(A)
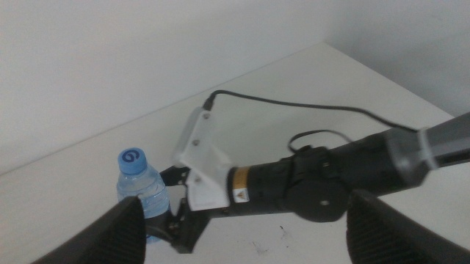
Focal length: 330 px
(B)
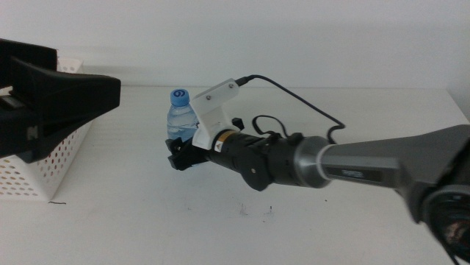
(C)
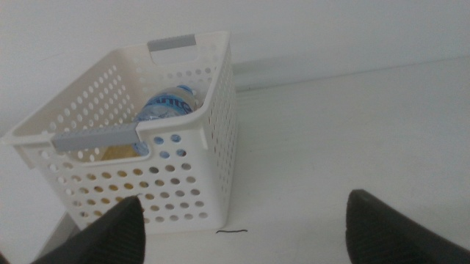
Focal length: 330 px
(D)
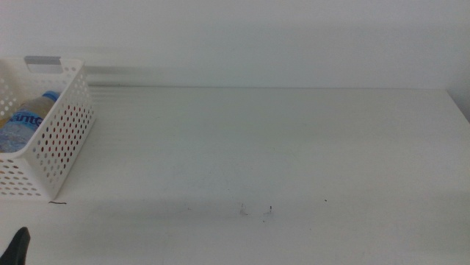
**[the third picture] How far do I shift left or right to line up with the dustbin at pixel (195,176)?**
Left 3.7 cm

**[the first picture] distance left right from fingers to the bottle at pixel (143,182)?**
Left 11.3 cm

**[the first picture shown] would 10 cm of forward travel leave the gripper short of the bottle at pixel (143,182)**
Yes

